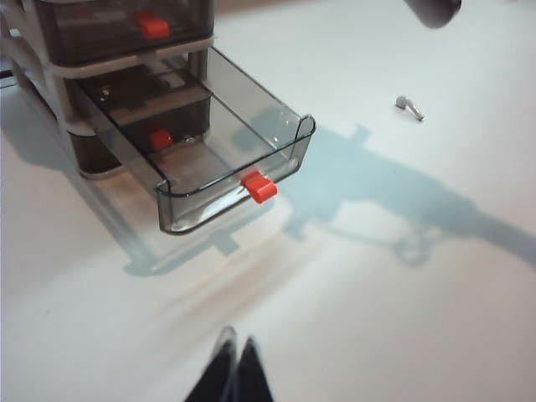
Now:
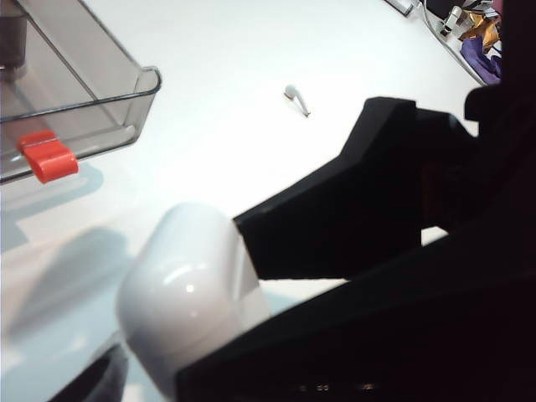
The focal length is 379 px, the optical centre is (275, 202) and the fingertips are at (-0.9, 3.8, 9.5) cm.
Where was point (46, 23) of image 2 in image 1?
[224, 96]
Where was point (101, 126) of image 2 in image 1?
[277, 161]
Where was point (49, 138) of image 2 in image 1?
[258, 174]
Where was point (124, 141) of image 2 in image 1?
[292, 170]
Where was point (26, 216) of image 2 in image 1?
[234, 230]
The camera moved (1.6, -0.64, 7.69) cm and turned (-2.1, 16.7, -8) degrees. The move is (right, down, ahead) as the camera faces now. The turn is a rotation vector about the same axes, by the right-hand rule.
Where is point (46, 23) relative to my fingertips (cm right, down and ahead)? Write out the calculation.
Same point in image 1: (224, 96)
Lens distortion: small
Corrected for the turn = (224, 96) rotated by (2.1, -16.7, 8) degrees = (121, 57)
Disparity in x = 121 - 46 = 75 px
Pixels from centre = 121 - 275 = -154 px
Depth = (focal length × move right - pixels from centre × move ahead) / disparity = (379 × 1.6 - (-154) × 7.69) / 75 = (606.4 - (-1184.26)) / 75 = 1790.66 / 75 = 23.9 cm
Right of the camera = (x - centre x) × depth / focal length = (46 - 275) × 23.9 / 379 = -14.4 cm
Down from the camera = (y - centre y) × depth / focal length = (23 - 202) × 23.9 / 379 = -11.3 cm
Offset = (right, down, depth) - fingertips = (-14.4, -11.3, 23.9) - (-0.9, 3.8, 9.5) = (-13.5, -15.1, 14.4) cm
Between the fingers? no
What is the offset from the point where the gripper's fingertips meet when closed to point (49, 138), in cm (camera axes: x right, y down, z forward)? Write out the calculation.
Same point in image 1: (258, 174)
Lens distortion: small
Corrected for the turn = (258, 174) rotated by (2.1, -16.7, 8) degrees = (148, 148)
Disparity in x = 148 - 49 = 99 px
Pixels from centre = 148 - 275 = -127 px
Depth = (focal length × move right - pixels from centre × move ahead) / disparity = (379 × 1.6 - (-127) × 7.69) / 99 = (606.4 - (-976.63)) / 99 = 1583.03 / 99 = 16.0 cm
Right of the camera = (x - centre x) × depth / focal length = (49 - 275) × 16.0 / 379 = -9.5 cm
Down from the camera = (y - centre y) × depth / focal length = (138 - 202) × 16.0 / 379 = -2.7 cm
Offset = (right, down, depth) - fingertips = (-9.5, -2.7, 16.0) - (-0.9, 3.8, 9.5) = (-8.6, -6.5, 6.5) cm
Between the fingers? no
